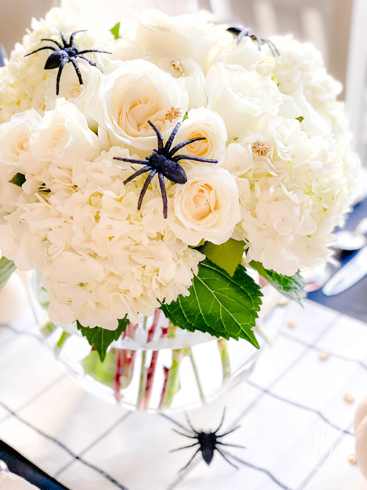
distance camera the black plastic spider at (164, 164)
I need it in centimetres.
42.4
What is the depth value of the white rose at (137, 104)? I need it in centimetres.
44.4
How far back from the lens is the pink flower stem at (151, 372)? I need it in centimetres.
57.9
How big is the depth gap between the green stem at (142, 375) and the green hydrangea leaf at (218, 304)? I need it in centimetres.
8.0
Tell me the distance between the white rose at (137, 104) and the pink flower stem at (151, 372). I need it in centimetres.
24.6
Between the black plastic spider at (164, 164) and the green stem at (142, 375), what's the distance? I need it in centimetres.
22.9
